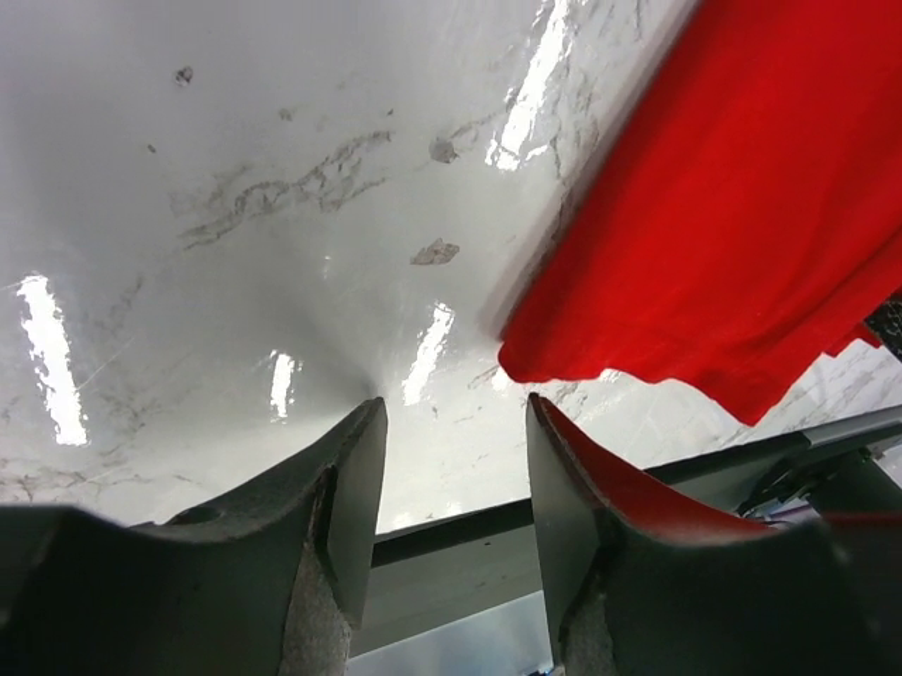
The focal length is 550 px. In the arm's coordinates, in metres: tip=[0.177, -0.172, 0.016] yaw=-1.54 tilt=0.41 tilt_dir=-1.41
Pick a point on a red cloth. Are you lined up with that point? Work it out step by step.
Red cloth: pixel (730, 245)
Going straight down, the gripper lands at: (435, 377)
Error right in the picture ≈ 0.083 m
Error up in the picture ≈ 0.029 m
Picture right, in the arm's axes = (cos(yaw), sin(yaw)) = (cos(-1.54), sin(-1.54)) = (0.031, -1.000)
Picture up, in the arm's axes = (-sin(yaw), cos(yaw)) = (1.000, 0.031)
Move = error right × picture right + error up × picture up = 0.083 × (0.031, -1.000) + 0.029 × (1.000, 0.031) = (0.032, -0.082) m
New position = tip + move = (0.177, -0.172) + (0.032, -0.082) = (0.209, -0.254) m
Distance to move = √(0.032² + (-0.082)²) = 0.088 m
Lined up (within 0.02 m)? 0.088 ≥ 0.02, so no
